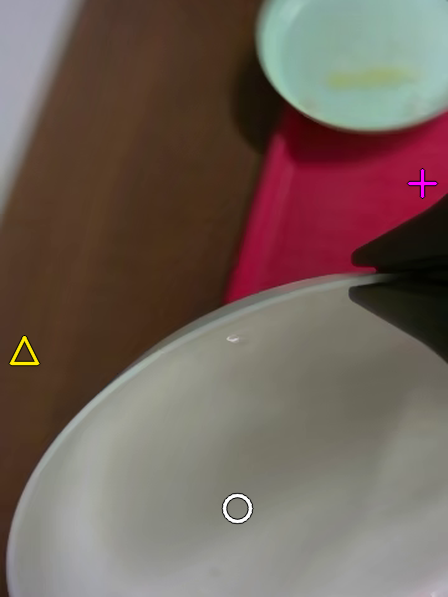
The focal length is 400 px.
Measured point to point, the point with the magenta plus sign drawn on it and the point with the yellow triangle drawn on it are 39.3 cm apart.
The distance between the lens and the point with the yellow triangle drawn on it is 40.1 cm.
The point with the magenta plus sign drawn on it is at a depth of 31.5 cm.
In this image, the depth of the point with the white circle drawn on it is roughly 13.6 cm.
